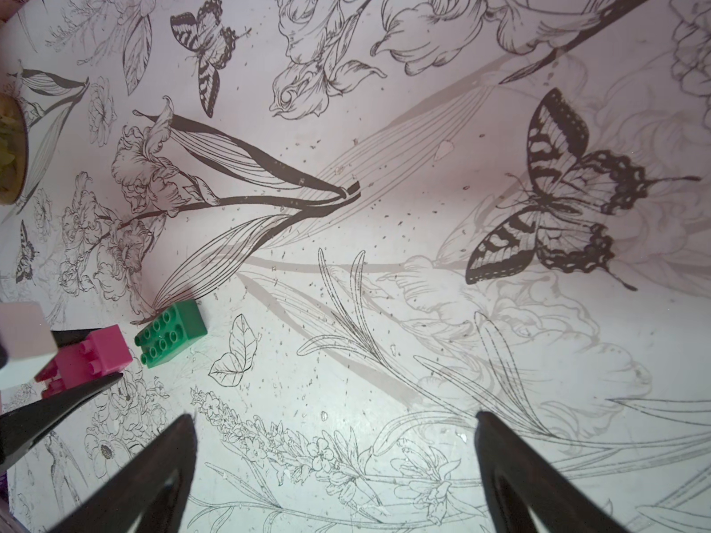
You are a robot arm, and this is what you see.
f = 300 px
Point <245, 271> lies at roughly 8.9 in from the camera.
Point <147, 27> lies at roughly 10.1 in from the camera.
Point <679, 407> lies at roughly 5.3 in from the camera.
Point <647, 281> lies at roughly 5.4 in from the camera.
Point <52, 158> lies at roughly 13.6 in from the camera.
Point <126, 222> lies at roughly 11.3 in from the camera.
